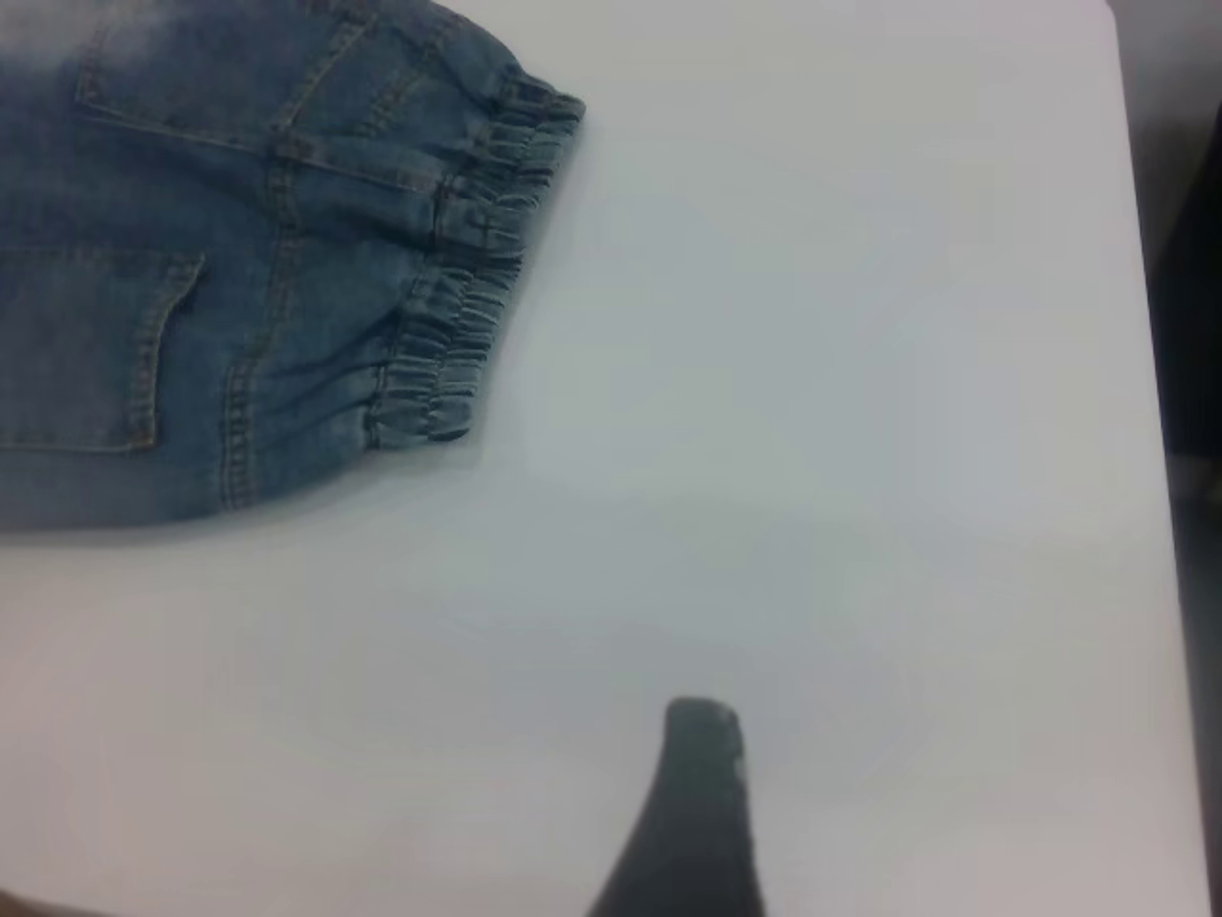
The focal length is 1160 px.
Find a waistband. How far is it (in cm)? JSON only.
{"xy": [468, 287], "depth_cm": 51.6}
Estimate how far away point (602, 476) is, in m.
0.489
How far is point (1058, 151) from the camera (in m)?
0.596
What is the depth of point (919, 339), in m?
0.531
